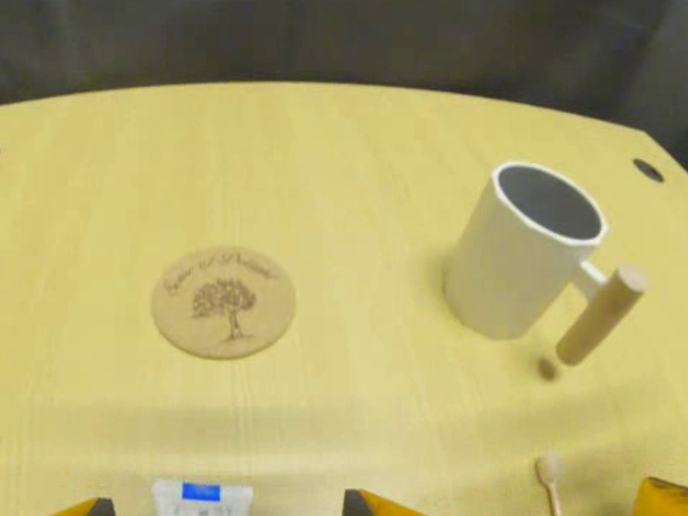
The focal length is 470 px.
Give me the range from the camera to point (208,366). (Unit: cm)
Approximately 27.7 cm
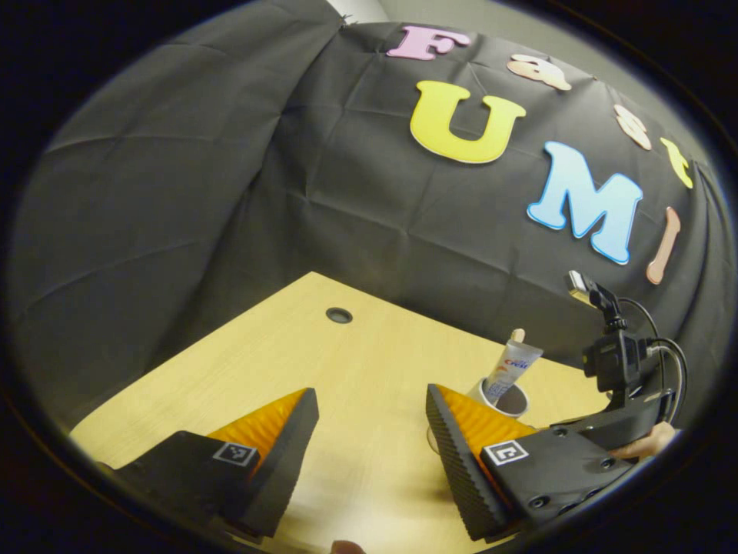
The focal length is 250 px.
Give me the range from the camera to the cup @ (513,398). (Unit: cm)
Approximately 26.0 cm
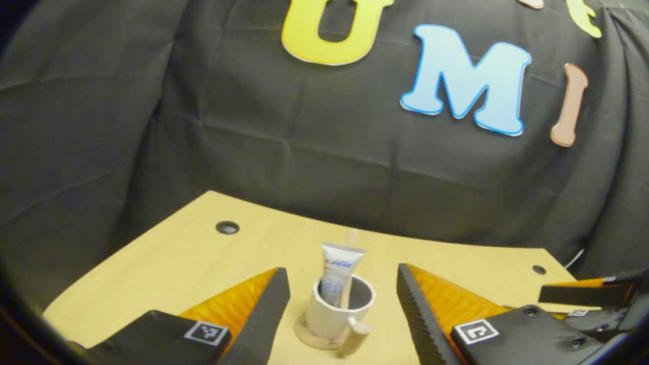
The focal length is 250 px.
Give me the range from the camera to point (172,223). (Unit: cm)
Approximately 51.2 cm
